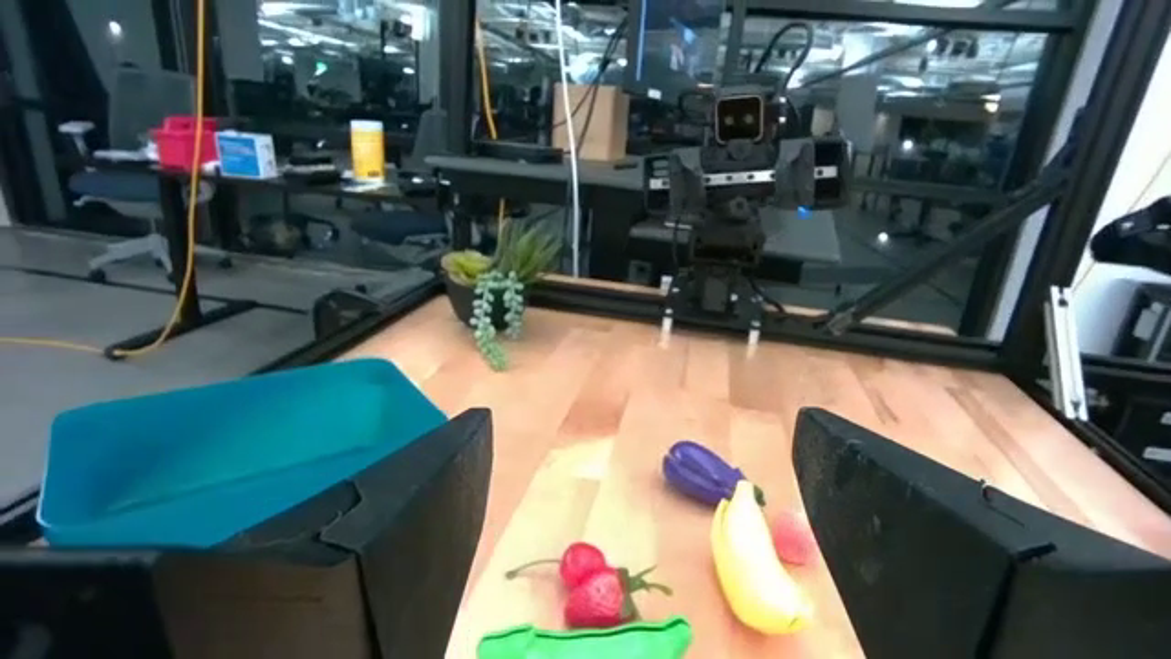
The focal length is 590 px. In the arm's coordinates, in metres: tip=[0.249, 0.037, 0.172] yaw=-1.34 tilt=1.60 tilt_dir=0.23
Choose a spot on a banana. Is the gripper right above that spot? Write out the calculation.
Banana: at (771, 604)
Where the gripper would land: below the image
Gap right in the image ≈ 0.091 m
Gap up in the image ≈ 0.129 m
Image right, in the arm's axes = (cos(yaw), sin(yaw)) = (cos(-1.34), sin(-1.34)) = (0.229, -0.973)
Image up, in the arm's axes = (-sin(yaw), cos(yaw)) = (0.973, 0.229)
Move = gap right · image right + gap up · image up = 0.091 · (0.229, -0.973) + 0.129 · (0.973, 0.229) = (0.146, -0.059) m
New position = tip + move = (0.249, 0.037) + (0.146, -0.059) = (0.395, -0.022) m
Distance to move = √(0.146² + (-0.059)²) = 0.157 m
Lined up (within 0.02 m)? 0.157 ≥ 0.02, so no
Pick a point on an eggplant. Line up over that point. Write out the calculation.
Eggplant: at (698, 473)
Where the gripper would land: below the image
Gap right in the image ≈ 0.077 m
Gap up in the image ≈ 0.253 m
Image right, in the arm's axes = (cos(yaw), sin(yaw)) = (cos(-1.34), sin(-1.34)) = (0.229, -0.973)
Image up, in the arm's axes = (-sin(yaw), cos(yaw)) = (0.973, 0.229)
Move = gap right · image right + gap up · image up = 0.077 · (0.229, -0.973) + 0.253 · (0.973, 0.229) = (0.264, -0.017) m
New position = tip + move = (0.249, 0.037) + (0.264, -0.017) = (0.513, 0.020) m
Distance to move = √(0.264² + (-0.017)²) = 0.265 m
Lined up before moving (within 0.02 m)? 0.265 ≥ 0.02, so no
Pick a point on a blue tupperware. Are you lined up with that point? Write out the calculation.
Blue tupperware: at (180, 465)
Where the gripper would land: below the image
Gap right in the image ≈ -0.254 m
Gap up in the image ≈ 0.228 m
Image right, in the arm's axes = (cos(yaw), sin(yaw)) = (cos(-1.34), sin(-1.34)) = (0.229, -0.973)
Image up, in the arm's axes = (-sin(yaw), cos(yaw)) = (0.973, 0.229)
Move = gap right · image right + gap up · image up = -0.254 · (0.229, -0.973) + 0.228 · (0.973, 0.229) = (0.164, 0.299) m
New position = tip + move = (0.249, 0.037) + (0.164, 0.299) = (0.413, 0.336) m
Distance to move = √(0.164² + 0.299²) = 0.341 m
Lined up (within 0.02 m)? 0.341 ≥ 0.02, so no
